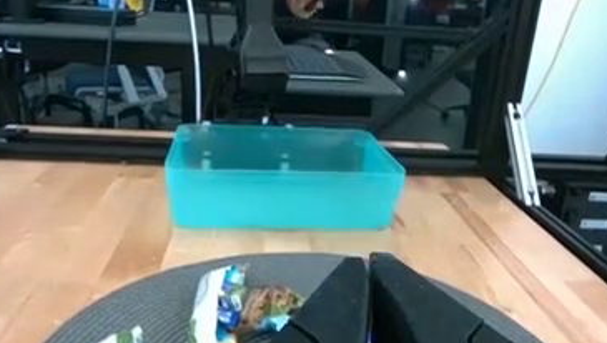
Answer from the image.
Seen from the camera, the spot at pixel (152,94) lies at a depth of 108.2 centimetres.
Seen from the camera, the spot at pixel (24,265) lies at a depth of 47.0 centimetres.
Seen from the camera, the spot at pixel (408,237) lies at a depth of 58.3 centimetres.
Seen from the camera, the spot at pixel (491,263) lies at a depth of 53.4 centimetres.
Seen from the camera, the spot at pixel (333,99) lies at a depth of 105.9 centimetres.
Seen from the camera, the spot at pixel (88,282) lies at a depth of 45.1 centimetres.
The segment joining the spot at pixel (488,120) and the spot at pixel (408,237) has a length of 28.9 centimetres.
From the look of it, the spot at pixel (488,120) is 78.0 centimetres from the camera.
